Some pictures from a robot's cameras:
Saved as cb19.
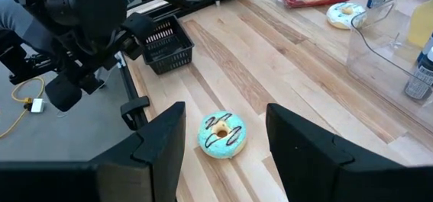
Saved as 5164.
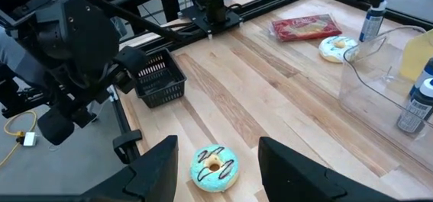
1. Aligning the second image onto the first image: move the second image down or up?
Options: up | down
up
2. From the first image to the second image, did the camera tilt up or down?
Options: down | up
up
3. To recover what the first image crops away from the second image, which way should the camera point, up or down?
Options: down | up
up
